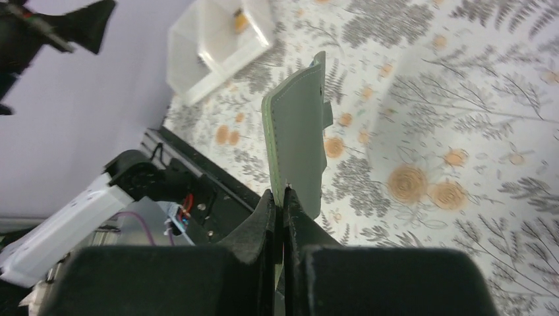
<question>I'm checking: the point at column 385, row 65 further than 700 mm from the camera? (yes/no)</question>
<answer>No</answer>
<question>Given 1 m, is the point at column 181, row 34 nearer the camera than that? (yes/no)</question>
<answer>Yes</answer>
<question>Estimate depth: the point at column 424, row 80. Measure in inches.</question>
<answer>12.4 in</answer>
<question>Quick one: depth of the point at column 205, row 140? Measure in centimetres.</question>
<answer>58.7 cm</answer>
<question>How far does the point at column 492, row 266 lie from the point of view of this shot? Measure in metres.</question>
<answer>0.247 m</answer>
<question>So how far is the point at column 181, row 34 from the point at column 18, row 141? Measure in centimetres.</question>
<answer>43.2 cm</answer>
